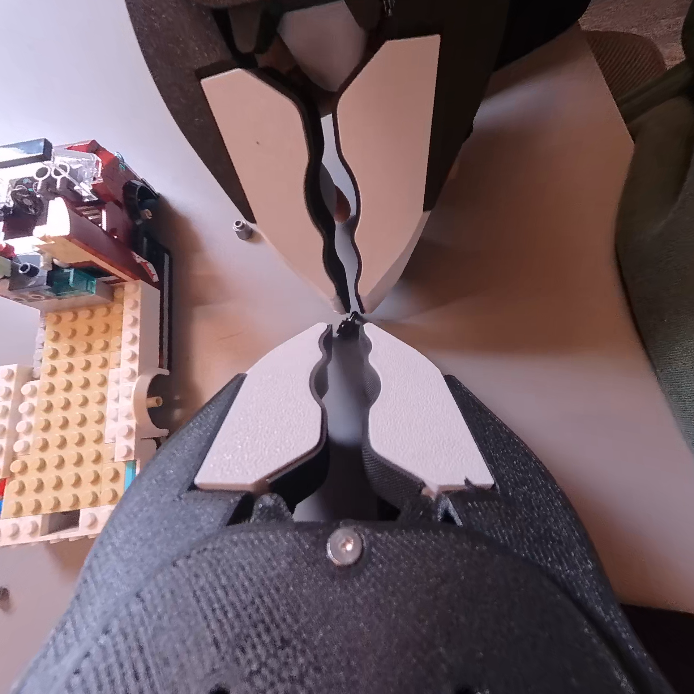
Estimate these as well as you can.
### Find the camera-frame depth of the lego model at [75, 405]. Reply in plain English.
In this image, the depth of the lego model at [75, 405] is roughly 12.8 centimetres.

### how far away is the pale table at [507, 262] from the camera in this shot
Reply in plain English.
Along the camera's viewing axis, the pale table at [507, 262] is 15.2 centimetres out.

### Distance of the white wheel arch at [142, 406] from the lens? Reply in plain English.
As far as I can tell, the white wheel arch at [142, 406] is 12.3 centimetres from the camera.

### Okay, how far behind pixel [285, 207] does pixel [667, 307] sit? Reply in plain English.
Seen from the camera, pixel [667, 307] lies further off than pixel [285, 207] by about 2.5 centimetres.

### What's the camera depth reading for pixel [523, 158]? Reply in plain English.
The camera is separated from pixel [523, 158] by 16.5 centimetres.

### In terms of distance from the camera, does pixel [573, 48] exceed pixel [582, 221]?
yes

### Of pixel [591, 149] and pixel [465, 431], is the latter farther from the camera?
no

